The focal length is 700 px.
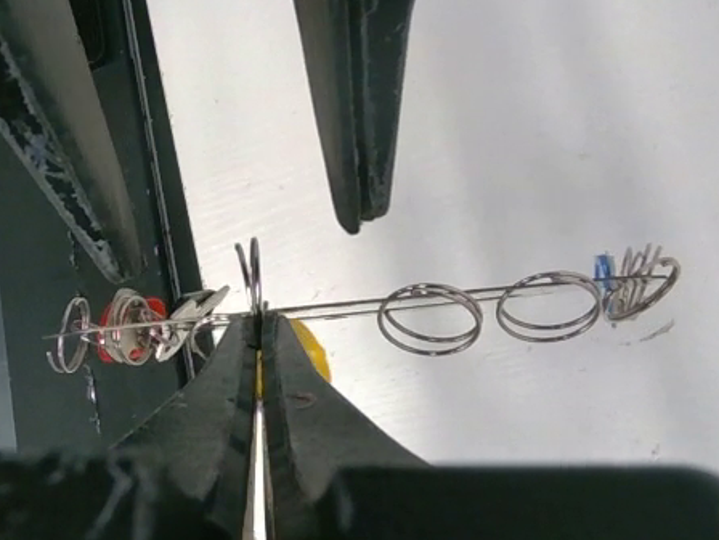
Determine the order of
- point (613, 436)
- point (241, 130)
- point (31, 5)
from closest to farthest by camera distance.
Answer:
point (31, 5) < point (613, 436) < point (241, 130)

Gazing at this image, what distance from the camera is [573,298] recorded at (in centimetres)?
37.1

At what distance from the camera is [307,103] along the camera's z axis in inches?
16.53

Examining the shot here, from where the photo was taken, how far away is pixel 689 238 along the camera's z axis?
36.1 centimetres

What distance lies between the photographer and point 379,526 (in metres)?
0.032

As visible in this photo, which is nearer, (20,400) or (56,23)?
(56,23)

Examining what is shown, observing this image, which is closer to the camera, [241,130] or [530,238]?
[530,238]

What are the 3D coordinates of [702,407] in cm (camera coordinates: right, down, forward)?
(16.0, 6.4, 35.3)

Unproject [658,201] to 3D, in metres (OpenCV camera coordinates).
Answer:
(0.147, -0.034, 0.366)

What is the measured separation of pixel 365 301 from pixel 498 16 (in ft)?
0.577

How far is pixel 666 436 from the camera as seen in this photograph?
1.163 ft

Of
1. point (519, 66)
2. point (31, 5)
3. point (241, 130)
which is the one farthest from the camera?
point (241, 130)

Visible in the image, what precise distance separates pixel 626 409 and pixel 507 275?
8.5 cm

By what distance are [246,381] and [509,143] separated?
0.312m

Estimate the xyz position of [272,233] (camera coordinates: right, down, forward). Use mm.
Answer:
(-54, -22, 416)

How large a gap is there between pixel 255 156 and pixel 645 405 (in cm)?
25.2

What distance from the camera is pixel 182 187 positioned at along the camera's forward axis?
0.435 meters

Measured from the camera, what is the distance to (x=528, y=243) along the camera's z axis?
0.379 m

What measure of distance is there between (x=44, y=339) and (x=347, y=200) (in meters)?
0.394

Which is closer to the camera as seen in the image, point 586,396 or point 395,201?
point 586,396

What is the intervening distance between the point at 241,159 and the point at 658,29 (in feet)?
0.784

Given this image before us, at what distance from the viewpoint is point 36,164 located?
9.7 cm

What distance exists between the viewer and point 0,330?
1.508ft
